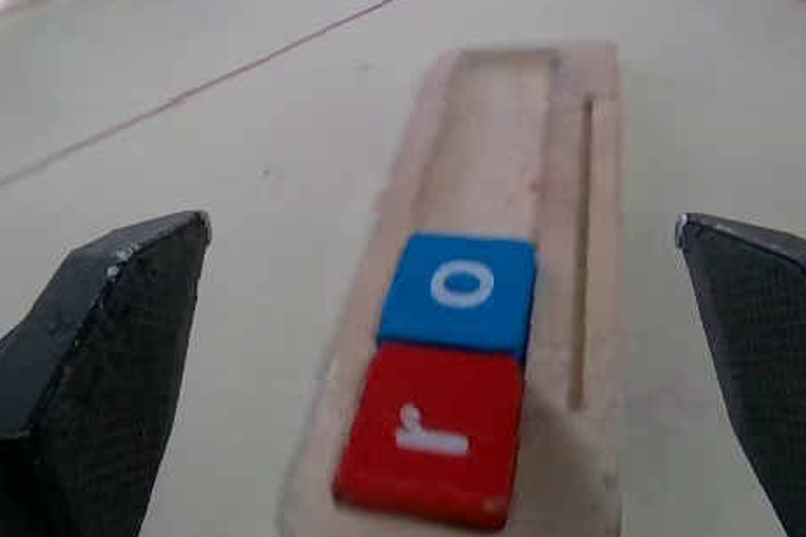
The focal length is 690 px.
camera-nearest of the blue block at [461, 288] and the red block at [428, 436] = red block
true width of the red block at [428, 436] (metres) = 0.032
